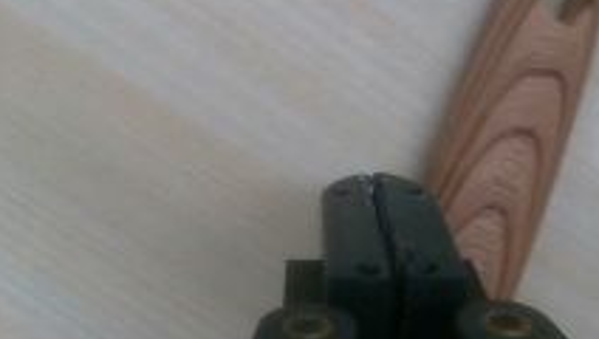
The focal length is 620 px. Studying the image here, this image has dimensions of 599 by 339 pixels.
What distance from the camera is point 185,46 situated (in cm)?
12.9

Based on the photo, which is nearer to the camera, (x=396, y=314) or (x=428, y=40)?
(x=396, y=314)

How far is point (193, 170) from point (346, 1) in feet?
0.155

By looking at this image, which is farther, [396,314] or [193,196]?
[193,196]

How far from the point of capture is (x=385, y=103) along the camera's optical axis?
0.127 m

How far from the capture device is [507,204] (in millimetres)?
118

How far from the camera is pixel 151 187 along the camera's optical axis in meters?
0.130

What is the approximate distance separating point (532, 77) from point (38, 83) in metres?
0.101

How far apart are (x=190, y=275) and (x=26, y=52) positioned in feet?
0.191

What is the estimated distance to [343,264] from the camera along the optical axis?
0.254 ft

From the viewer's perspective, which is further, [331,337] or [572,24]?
[572,24]

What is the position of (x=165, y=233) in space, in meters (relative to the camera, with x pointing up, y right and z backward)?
(-0.014, -0.028, -0.131)

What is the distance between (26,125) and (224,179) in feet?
0.143

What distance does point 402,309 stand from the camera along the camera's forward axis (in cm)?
7.5

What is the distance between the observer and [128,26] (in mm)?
129

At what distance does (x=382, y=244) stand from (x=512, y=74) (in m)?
0.055

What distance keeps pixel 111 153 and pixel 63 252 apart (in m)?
0.024

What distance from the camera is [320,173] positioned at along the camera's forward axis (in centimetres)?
12.8

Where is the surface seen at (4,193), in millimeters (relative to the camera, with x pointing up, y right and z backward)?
(-5, -63, -132)

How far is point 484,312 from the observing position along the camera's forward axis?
71mm

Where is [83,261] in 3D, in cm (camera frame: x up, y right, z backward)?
(-2.0, -4.6, -13.2)
